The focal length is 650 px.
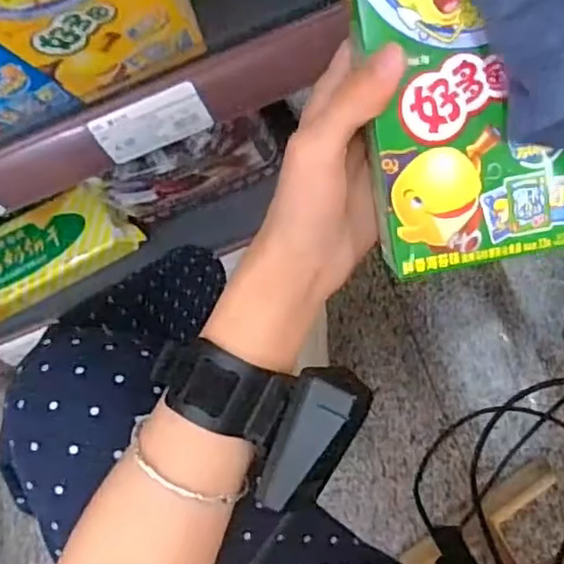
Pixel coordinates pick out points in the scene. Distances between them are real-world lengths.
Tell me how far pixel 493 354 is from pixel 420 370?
89mm

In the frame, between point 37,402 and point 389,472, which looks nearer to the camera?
point 37,402

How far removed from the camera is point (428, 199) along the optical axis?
0.923ft

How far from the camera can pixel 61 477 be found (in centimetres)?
35.1

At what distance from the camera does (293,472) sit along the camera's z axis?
0.987ft

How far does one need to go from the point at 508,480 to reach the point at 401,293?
0.25 meters

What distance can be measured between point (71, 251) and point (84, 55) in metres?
0.33

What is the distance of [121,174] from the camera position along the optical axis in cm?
57.7

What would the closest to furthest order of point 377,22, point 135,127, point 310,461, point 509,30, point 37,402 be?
point 509,30 → point 377,22 → point 310,461 → point 37,402 → point 135,127

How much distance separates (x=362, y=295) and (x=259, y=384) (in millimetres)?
494

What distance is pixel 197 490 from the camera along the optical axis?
1.017 ft

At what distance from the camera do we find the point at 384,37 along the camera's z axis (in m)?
0.27

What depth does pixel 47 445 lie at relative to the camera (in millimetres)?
353

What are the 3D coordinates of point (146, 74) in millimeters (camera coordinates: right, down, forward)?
(-84, -134, 441)

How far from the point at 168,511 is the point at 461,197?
192 millimetres

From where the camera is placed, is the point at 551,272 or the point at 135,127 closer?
the point at 135,127

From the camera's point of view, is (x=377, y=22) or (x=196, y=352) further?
(x=196, y=352)

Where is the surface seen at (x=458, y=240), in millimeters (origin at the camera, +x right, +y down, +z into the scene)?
(81, -18, 287)

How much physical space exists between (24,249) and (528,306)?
0.56 meters

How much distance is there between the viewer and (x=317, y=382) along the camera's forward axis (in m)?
0.30

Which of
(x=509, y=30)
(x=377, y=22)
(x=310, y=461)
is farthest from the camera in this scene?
(x=310, y=461)

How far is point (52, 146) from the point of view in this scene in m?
0.48

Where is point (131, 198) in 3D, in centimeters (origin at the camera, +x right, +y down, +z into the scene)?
(-13.7, -7.9, 64.8)
